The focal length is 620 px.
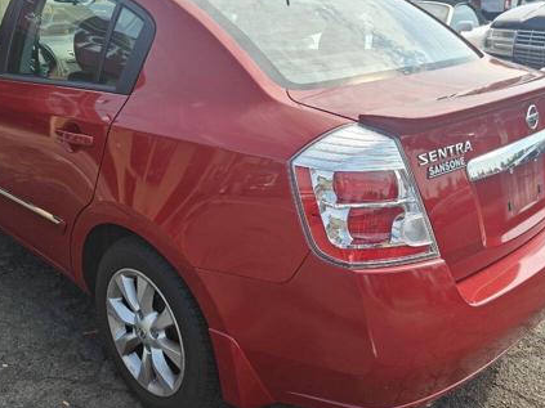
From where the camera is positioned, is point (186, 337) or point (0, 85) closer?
point (186, 337)

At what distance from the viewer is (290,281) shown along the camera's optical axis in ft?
5.73

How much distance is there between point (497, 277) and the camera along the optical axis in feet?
6.58

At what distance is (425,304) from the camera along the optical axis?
1.74m

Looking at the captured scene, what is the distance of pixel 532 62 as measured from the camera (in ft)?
18.0

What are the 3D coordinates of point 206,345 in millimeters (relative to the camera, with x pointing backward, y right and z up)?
(-2054, -219, -470)

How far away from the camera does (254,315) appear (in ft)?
6.13

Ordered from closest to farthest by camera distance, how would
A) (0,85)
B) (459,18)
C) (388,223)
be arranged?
(388,223) → (0,85) → (459,18)

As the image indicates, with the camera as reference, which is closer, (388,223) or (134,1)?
(388,223)

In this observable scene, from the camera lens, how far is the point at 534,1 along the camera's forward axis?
6.72 meters

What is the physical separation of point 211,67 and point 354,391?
1.10m

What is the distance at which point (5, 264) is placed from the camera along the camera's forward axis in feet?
11.6

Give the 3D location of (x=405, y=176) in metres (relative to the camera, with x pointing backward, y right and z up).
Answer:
(-1.73, 0.36, 0.07)

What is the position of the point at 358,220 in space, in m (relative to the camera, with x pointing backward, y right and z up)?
(-1.69, 0.23, -0.05)

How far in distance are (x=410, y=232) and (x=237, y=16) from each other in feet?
3.42

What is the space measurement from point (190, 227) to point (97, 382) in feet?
3.35

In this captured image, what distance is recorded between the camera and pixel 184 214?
195 centimetres

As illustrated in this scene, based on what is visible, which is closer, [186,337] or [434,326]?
[434,326]

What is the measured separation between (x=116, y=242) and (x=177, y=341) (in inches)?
17.6

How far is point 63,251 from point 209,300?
101cm

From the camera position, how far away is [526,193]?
7.17ft

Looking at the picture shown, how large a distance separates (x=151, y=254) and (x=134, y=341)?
0.44 metres

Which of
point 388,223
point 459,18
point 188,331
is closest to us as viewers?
point 388,223
